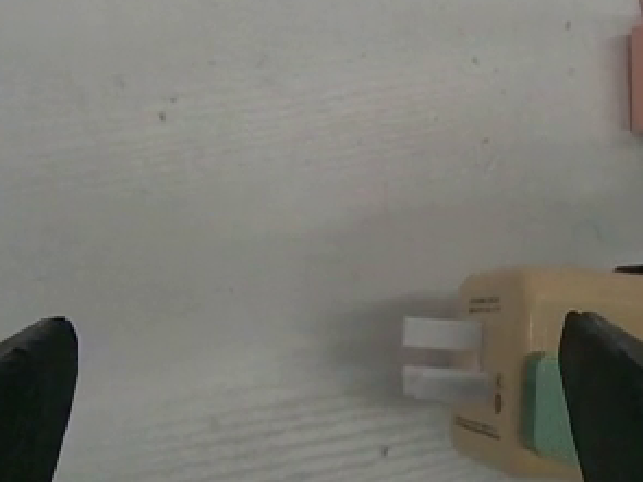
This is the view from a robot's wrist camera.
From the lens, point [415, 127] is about 12.2 inches away.
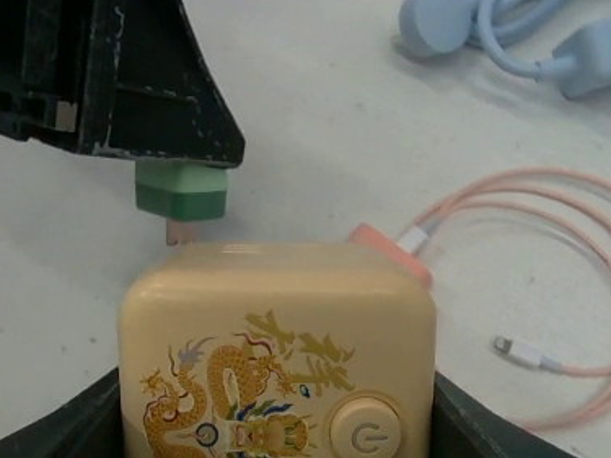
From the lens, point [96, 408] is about 4.2 inches away.
